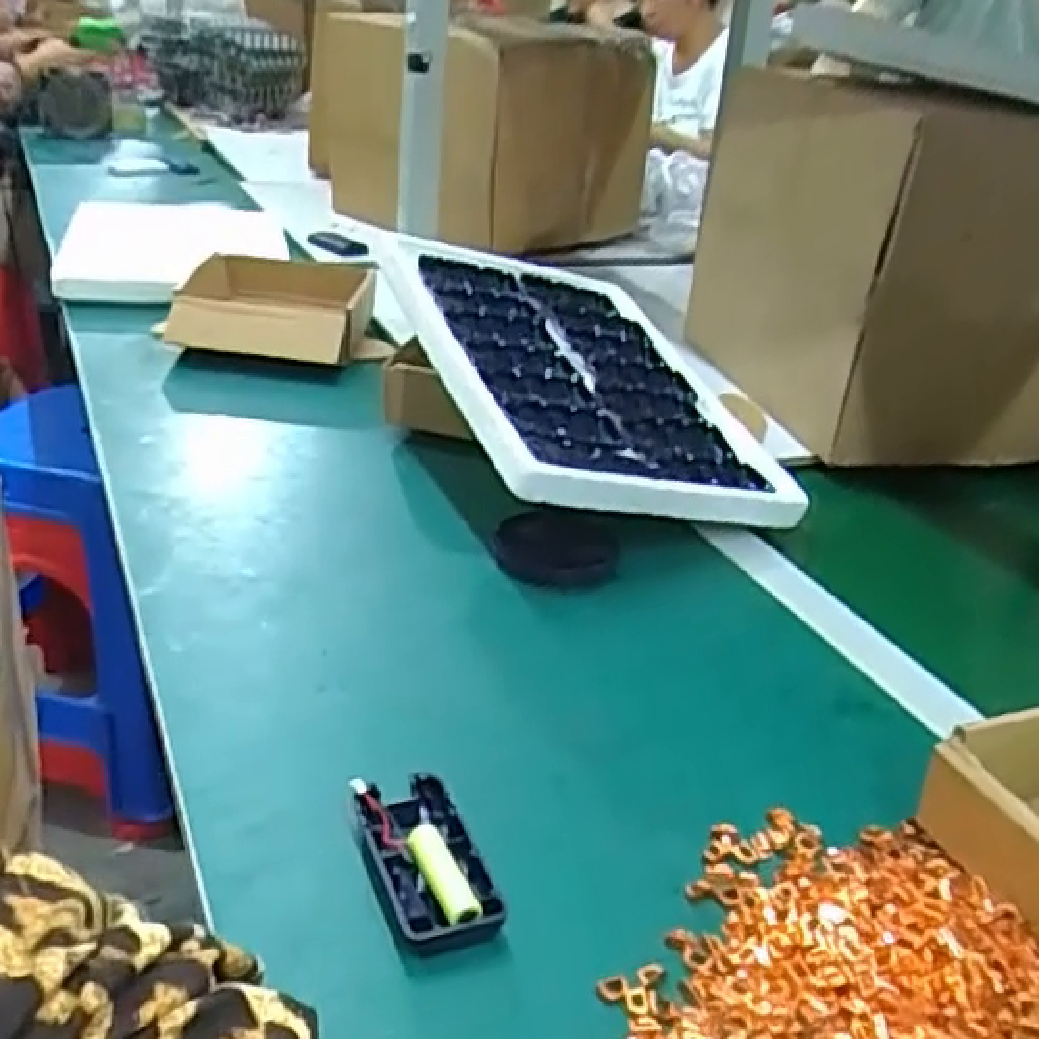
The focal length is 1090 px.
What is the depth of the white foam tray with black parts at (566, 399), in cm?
87.0
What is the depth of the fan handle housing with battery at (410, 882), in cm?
47.8
